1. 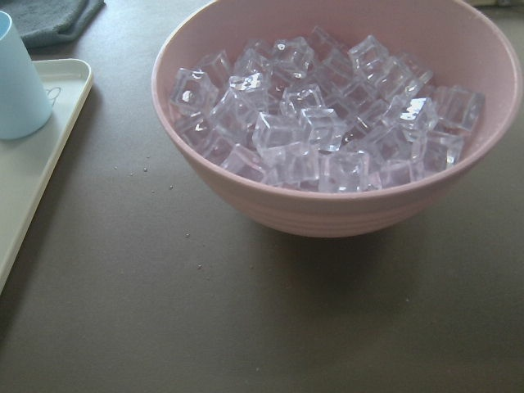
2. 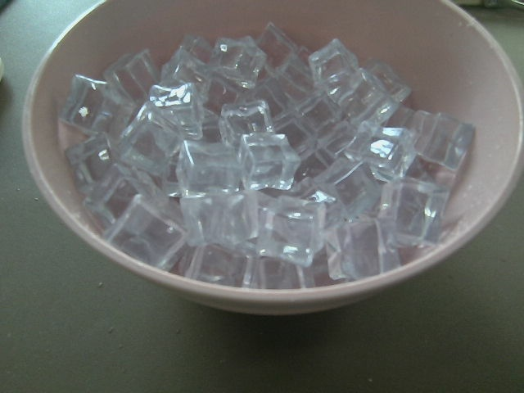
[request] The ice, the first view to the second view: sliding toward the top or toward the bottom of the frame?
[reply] toward the bottom
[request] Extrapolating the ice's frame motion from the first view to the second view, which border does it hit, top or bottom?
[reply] bottom
